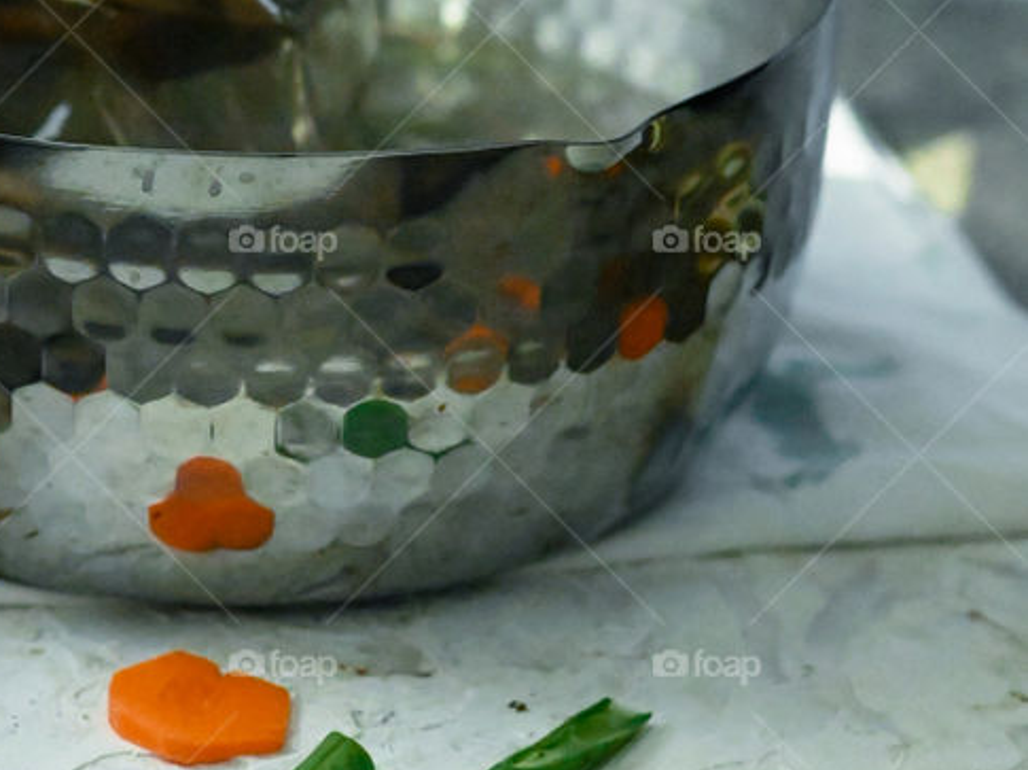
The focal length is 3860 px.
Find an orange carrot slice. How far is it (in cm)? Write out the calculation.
Position in the image: (196, 709)
Edges: (109, 698), (289, 724)
Apparent size = sqrt((289 - 109)^2 + (724 - 698)^2) = 182 px
Actual size: about 2.6 cm
Depth = focal length * actual size / apparent size = 3860 * 2.6 / 182 = 55.1 cm
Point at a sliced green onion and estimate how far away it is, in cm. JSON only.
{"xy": [554, 764], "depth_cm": 54.2}
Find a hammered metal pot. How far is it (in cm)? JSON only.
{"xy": [280, 270], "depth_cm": 54.5}
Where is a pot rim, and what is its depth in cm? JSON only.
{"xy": [210, 158], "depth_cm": 53.8}
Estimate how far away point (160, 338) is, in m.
0.549
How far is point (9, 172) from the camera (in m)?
0.546
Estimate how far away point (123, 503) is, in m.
0.564
